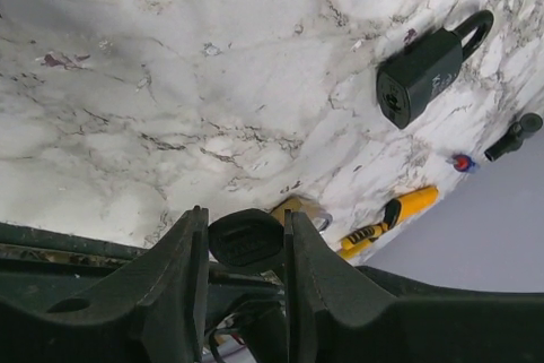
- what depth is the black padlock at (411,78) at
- 26.2 cm.
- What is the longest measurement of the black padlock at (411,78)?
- 8.3 cm.
